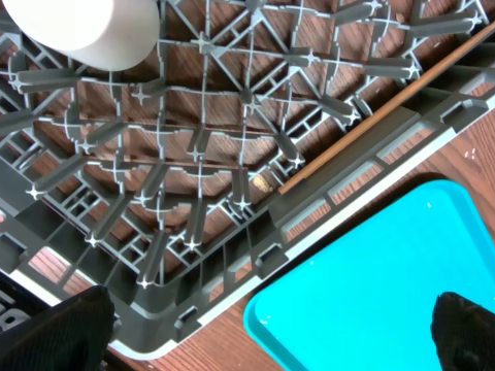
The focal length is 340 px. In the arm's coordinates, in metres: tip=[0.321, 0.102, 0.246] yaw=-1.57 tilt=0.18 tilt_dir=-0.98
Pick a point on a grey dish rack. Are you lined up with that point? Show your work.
Grey dish rack: at (252, 155)
Where the gripper would land: (235, 136)
Gap right in the picture ≈ 0.016 m
Gap up in the picture ≈ -0.022 m
Picture right, in the arm's axes = (cos(yaw), sin(yaw)) = (cos(-1.57), sin(-1.57)) = (0.001, -1.000)
Picture up, in the arm's axes = (-sin(yaw), cos(yaw)) = (1.000, 0.001)
Move = gap right × picture right + gap up × picture up = 0.016 × (0.001, -1.000) + (-0.022) × (1.000, 0.001) = (-0.022, -0.016) m
New position = tip + move = (0.321, 0.102) + (-0.022, -0.016) = (0.299, 0.086) m
Distance to move = √((-0.022)² + (-0.016)²) = 0.027 m
Lined up (within 0.02 m)? 0.027 ≥ 0.02, so no
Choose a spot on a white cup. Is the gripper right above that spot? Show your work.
White cup: at (88, 25)
Where the gripper would land: (235, 136)
Gap right in the picture ≈ -0.081 m
Gap up in the picture ≈ 0.083 m
Picture right, in the arm's axes = (cos(yaw), sin(yaw)) = (cos(-1.57), sin(-1.57)) = (0.001, -1.000)
Picture up, in the arm's axes = (-sin(yaw), cos(yaw)) = (1.000, 0.001)
Move = gap right × picture right + gap up × picture up = -0.081 × (0.001, -1.000) + 0.083 × (1.000, 0.001) = (0.083, 0.081) m
New position = tip + move = (0.321, 0.102) + (0.083, 0.081) = (0.404, 0.183) m
Distance to move = √(0.083² + 0.081²) = 0.116 m
Lined up (within 0.02 m)? 0.116 ≥ 0.02, so no
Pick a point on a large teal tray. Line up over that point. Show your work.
Large teal tray: at (408, 289)
Where the gripper would land: (235, 136)
Gap right in the picture ≈ 0.214 m
Gap up in the picture ≈ -0.207 m
Picture right, in the arm's axes = (cos(yaw), sin(yaw)) = (cos(-1.57), sin(-1.57)) = (0.001, -1.000)
Picture up, in the arm's axes = (-sin(yaw), cos(yaw)) = (1.000, 0.001)
Move = gap right × picture right + gap up × picture up = 0.214 × (0.001, -1.000) + (-0.207) × (1.000, 0.001) = (-0.207, -0.214) m
New position = tip + move = (0.321, 0.102) + (-0.207, -0.214) = (0.114, -0.112) m
Distance to move = √((-0.207)² + (-0.214)²) = 0.298 m
Lined up to begin with (within 0.02 m)? 0.298 ≥ 0.02, so no
